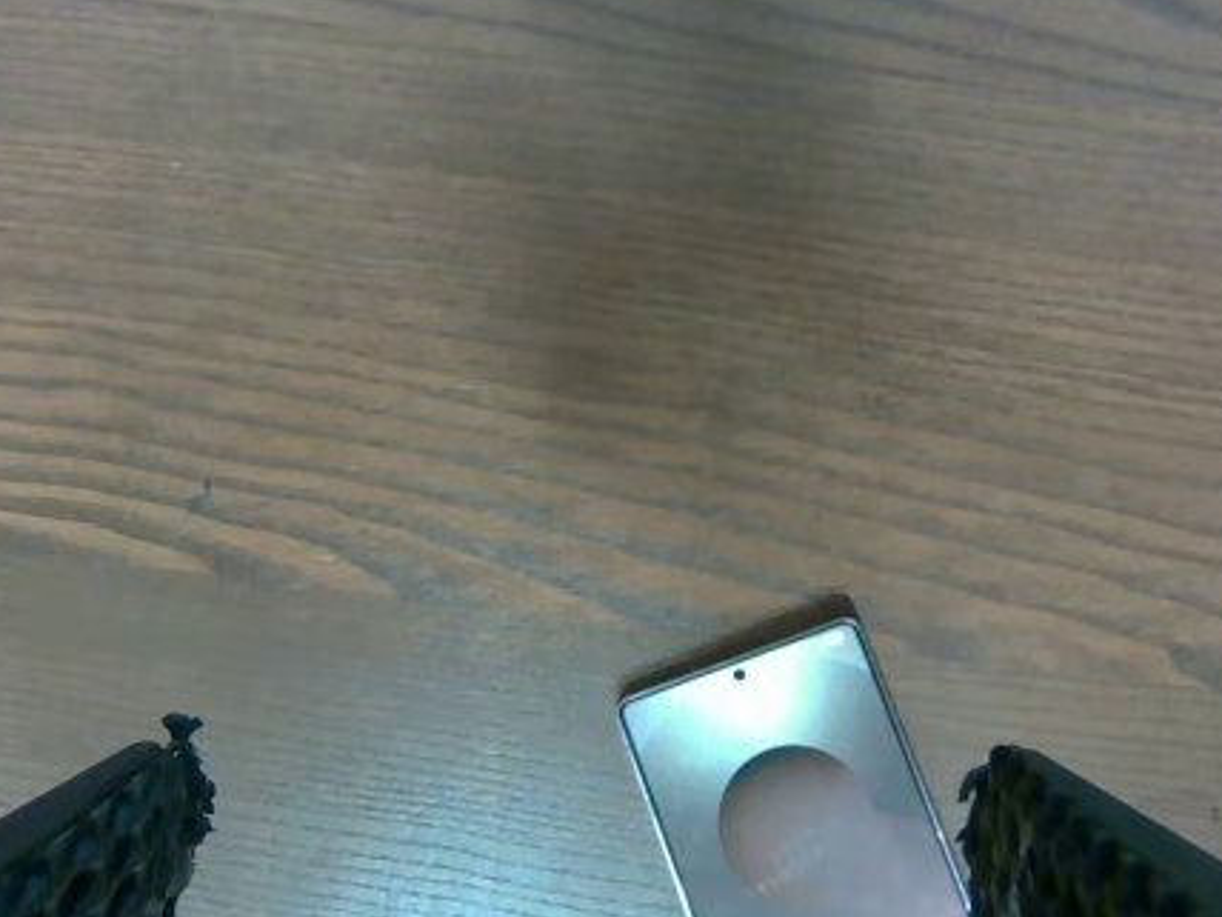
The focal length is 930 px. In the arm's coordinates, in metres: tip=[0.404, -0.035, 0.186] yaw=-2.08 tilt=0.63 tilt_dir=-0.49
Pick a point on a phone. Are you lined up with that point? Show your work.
Phone: at (786, 792)
Spot straight below the gripper: (590, 691)
Gap right in the image ~ 0.058 m
Gap up in the image ~ -0.028 m
Image right, in the arm's axes = (cos(yaw), sin(yaw)) = (cos(-2.08), sin(-2.08)) = (-0.487, -0.873)
Image up, in the arm's axes = (-sin(yaw), cos(yaw)) = (0.873, -0.487)
Move = gap right * image right + gap up * image up = 0.058 * (-0.487, -0.873) + (-0.028) * (0.873, -0.487) = (-0.053, -0.037) m
Goal = tip + move = (0.404, -0.035) + (-0.053, -0.037) = (0.351, -0.072) m
Length of the move = sqrt((-0.053)**2 + (-0.037)**2) = 0.065 m
Lined up (within 0.02 m)? 0.065 >= 0.02, so no
